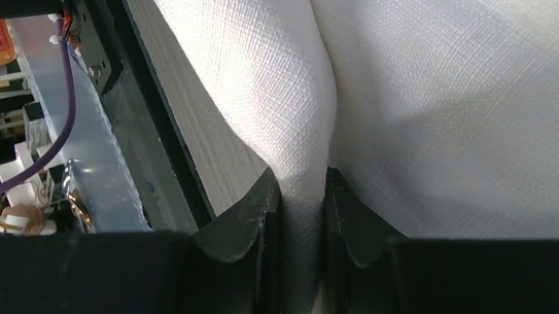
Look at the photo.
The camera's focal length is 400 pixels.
Input: With respect to the gripper, is the cloth at (402, 29) located on the left or on the right?
Output: Right.
Input: please estimate depth for the cloth at (402, 29)
(in inches)
Output: About 4 in.
